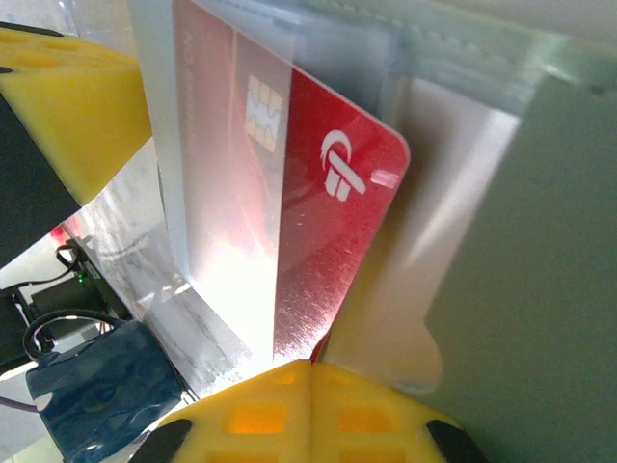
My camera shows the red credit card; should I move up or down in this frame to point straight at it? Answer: up
